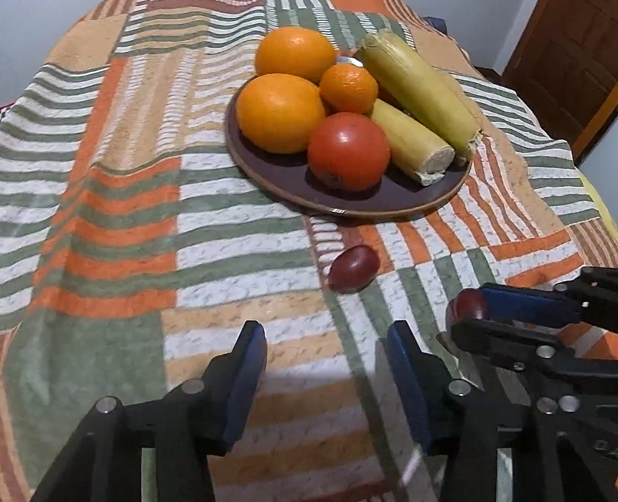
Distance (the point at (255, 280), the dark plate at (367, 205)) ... 8.1 centimetres
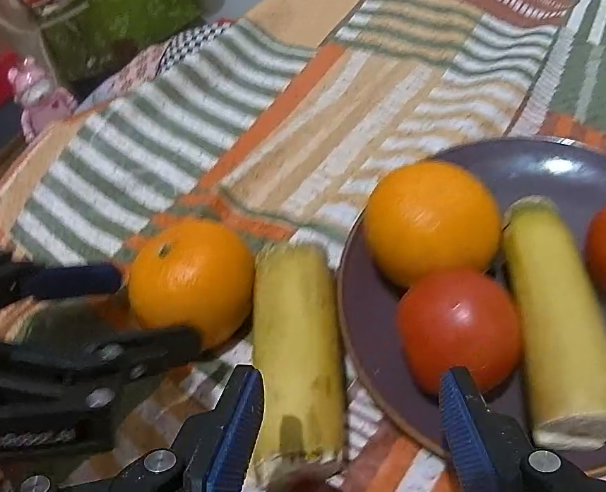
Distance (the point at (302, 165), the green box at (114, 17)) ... 125.6 centimetres
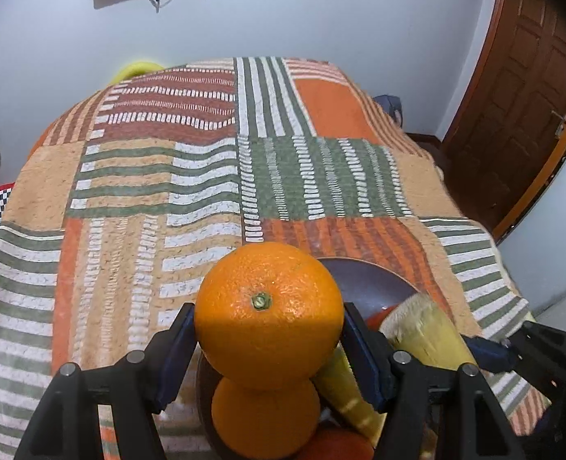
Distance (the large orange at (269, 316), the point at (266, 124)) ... 28.8 centimetres
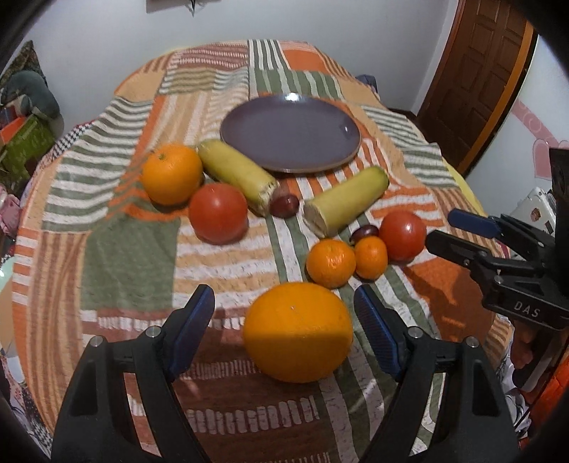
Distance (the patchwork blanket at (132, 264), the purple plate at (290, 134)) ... 24.9 centimetres
